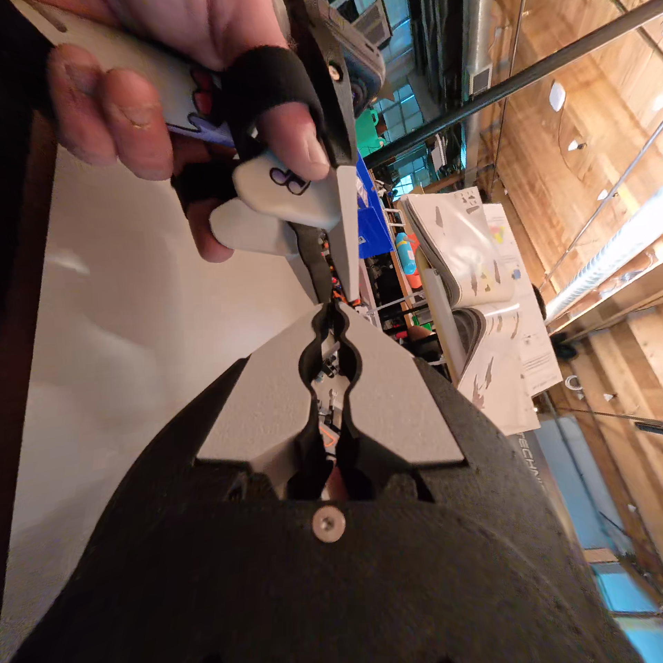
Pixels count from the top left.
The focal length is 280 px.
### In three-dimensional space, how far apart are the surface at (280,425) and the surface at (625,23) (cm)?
150.1

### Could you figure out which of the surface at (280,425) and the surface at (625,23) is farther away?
surface at (625,23)

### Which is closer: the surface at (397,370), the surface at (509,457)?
surface at (509,457)

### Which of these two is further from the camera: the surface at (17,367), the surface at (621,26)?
surface at (621,26)

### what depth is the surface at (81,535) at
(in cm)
11.0

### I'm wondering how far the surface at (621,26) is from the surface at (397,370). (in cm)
146.0

